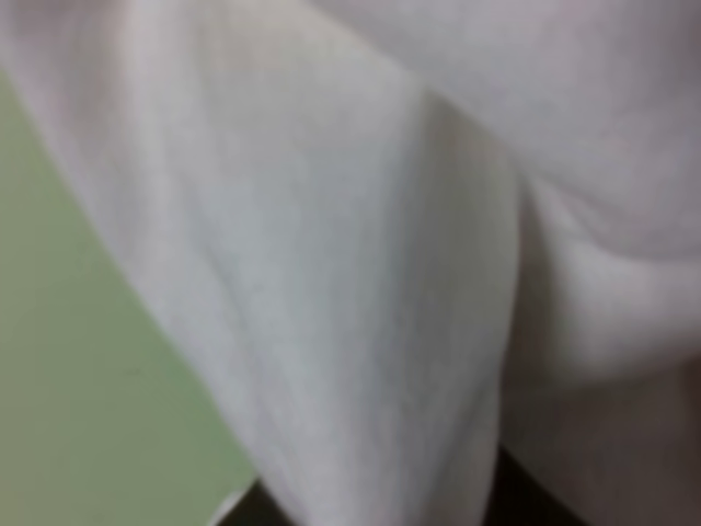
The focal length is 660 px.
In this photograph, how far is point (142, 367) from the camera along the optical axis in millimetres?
198

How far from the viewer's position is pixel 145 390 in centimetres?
20.1

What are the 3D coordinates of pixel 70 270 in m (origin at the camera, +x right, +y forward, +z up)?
(-0.079, 0.191, -0.003)

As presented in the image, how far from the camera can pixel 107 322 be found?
19.5 cm

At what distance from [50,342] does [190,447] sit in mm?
52

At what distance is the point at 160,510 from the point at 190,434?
0.033m

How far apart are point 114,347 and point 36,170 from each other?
5.5cm

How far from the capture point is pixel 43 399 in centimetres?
21.0

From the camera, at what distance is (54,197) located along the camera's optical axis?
18.4cm

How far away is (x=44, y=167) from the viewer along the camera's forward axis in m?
0.181

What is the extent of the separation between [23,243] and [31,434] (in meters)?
0.066

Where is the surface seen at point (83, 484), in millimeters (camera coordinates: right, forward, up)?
(-86, 219, -73)

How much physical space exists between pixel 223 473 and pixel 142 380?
1.50 inches

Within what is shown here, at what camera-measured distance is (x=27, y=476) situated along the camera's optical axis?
0.730 ft

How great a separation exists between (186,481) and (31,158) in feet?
0.351

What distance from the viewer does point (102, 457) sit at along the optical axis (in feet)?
0.700

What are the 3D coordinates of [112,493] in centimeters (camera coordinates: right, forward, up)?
(-7.7, 21.8, -7.6)

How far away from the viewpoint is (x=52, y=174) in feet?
0.596
